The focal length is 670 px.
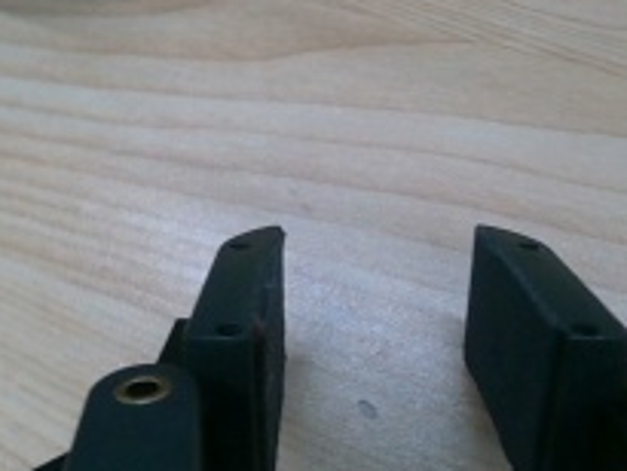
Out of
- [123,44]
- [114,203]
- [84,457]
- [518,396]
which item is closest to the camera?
[84,457]

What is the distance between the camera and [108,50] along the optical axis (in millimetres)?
158

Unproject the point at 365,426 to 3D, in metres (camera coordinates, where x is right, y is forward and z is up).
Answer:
(0.008, 0.105, -0.031)

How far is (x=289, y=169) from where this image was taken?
134mm

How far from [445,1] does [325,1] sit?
0.092 ft

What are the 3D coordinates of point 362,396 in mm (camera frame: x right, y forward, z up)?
(8, 108, -26)

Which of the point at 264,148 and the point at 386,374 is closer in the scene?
the point at 386,374

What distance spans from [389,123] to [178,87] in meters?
0.05

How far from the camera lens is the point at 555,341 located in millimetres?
71

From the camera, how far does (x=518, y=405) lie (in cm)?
7.9

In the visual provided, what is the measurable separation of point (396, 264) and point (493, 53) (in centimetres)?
5.8

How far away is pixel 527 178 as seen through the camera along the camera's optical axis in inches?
5.04

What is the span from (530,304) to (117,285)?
0.252 feet

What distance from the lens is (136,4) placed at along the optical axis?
0.17 metres

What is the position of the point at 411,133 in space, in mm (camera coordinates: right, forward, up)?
(20, 137, 21)

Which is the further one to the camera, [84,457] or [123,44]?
[123,44]

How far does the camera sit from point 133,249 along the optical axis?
0.13m

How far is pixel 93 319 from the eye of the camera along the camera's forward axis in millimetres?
120

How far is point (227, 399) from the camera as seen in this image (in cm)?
7.2

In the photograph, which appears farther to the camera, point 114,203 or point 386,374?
point 114,203

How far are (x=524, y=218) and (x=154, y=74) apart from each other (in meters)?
0.09

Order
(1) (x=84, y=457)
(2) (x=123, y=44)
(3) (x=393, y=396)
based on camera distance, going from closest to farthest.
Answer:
(1) (x=84, y=457) → (3) (x=393, y=396) → (2) (x=123, y=44)
